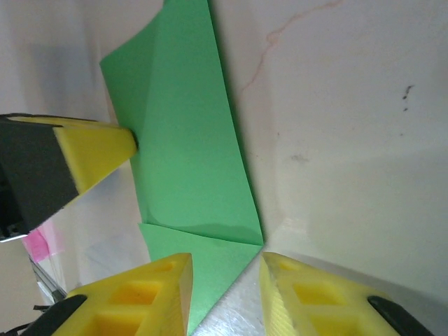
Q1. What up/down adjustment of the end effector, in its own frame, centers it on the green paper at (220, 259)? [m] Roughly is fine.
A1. 0.03 m down.

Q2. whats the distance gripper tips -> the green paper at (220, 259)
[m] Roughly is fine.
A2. Approx. 0.04 m.

